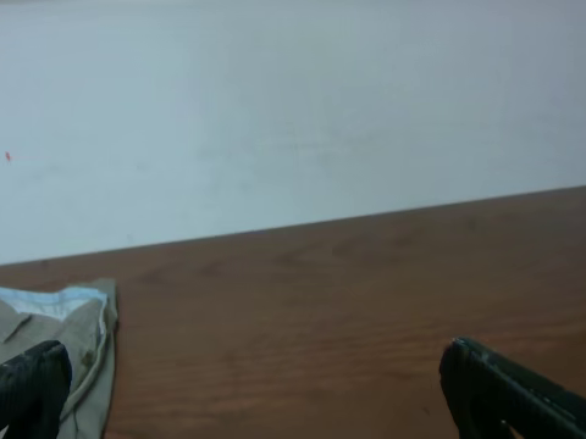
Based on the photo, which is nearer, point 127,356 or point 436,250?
point 127,356

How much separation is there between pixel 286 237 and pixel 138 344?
30.1 cm

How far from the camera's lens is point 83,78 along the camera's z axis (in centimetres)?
51.1

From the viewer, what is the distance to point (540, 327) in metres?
0.470

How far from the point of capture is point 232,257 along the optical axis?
1.969ft

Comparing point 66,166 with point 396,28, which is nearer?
point 66,166

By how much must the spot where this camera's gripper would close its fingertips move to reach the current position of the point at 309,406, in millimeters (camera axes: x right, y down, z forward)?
(24, 138, 269)

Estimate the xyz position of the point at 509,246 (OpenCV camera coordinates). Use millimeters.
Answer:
(329, 42, 634)

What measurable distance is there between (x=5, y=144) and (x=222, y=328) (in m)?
0.396

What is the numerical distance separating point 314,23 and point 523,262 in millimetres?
455

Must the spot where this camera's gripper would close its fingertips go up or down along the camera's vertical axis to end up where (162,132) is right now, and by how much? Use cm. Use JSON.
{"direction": "up", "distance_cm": 16.2}

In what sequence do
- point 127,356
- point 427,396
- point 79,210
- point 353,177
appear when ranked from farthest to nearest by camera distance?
point 353,177, point 79,210, point 127,356, point 427,396

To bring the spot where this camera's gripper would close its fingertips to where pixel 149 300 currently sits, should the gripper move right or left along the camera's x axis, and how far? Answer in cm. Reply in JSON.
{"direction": "left", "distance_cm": 17.8}

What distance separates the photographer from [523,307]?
0.501 m

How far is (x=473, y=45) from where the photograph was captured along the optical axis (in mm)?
664

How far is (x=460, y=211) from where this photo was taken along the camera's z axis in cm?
75.5

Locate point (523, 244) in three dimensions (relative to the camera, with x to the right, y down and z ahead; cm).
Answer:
(35.3, 3.9, 64.2)

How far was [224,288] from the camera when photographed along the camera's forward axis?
528 millimetres

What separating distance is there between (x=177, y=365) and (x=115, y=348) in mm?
80

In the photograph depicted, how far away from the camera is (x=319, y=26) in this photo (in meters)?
0.578

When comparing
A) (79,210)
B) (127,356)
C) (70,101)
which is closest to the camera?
(127,356)

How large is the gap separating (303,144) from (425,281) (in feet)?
0.906

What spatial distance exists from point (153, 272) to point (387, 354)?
336 mm

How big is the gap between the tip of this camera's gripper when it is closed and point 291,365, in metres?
0.336

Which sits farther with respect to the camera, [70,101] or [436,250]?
[436,250]

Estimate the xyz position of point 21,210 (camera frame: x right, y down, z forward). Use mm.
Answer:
(-404, -14, 553)

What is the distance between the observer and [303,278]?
0.551 meters
